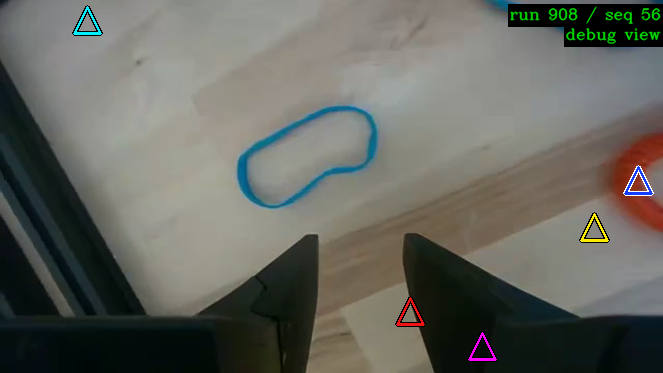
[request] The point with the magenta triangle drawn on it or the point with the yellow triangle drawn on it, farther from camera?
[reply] the point with the yellow triangle drawn on it
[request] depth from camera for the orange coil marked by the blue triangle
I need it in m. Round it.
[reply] roughly 0.14 m
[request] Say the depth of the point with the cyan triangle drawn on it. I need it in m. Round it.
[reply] roughly 0.17 m
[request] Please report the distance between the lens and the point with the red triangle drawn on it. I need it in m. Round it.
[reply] roughly 0.17 m
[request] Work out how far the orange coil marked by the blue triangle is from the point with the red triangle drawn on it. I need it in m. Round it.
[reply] roughly 0.11 m
